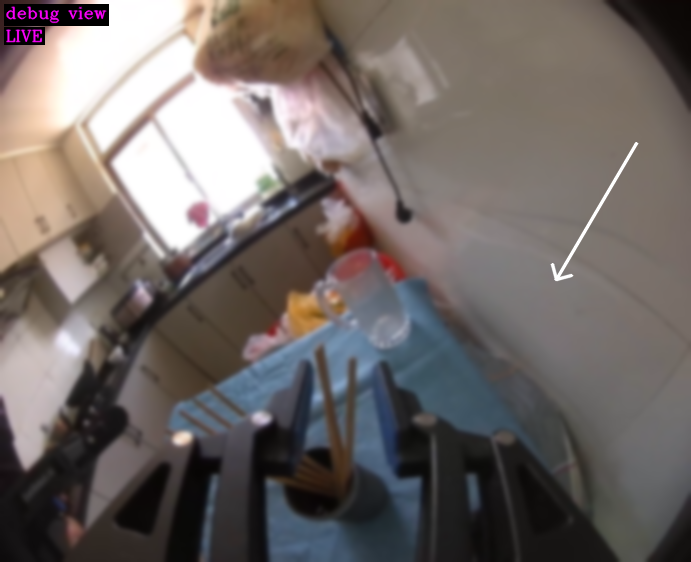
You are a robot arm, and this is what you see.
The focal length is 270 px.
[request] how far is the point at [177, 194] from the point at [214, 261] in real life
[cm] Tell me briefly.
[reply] Best guess: 81.0 centimetres.
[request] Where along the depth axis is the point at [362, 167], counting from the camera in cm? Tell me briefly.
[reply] About 68.8 centimetres from the camera.
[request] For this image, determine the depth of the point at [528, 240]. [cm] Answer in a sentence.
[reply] It's 24.5 centimetres away.
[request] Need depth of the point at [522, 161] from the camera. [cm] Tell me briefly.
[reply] Somewhere near 18.3 centimetres.
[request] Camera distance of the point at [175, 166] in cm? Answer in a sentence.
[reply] The camera is 152.3 centimetres from the point at [175, 166].
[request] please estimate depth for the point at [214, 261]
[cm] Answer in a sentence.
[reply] The point at [214, 261] sits about 139.7 centimetres away.
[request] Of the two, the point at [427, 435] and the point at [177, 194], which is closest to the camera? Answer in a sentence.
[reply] I'd say the point at [427, 435].
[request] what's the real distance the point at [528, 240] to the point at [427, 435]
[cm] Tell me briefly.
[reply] ~28.2 centimetres
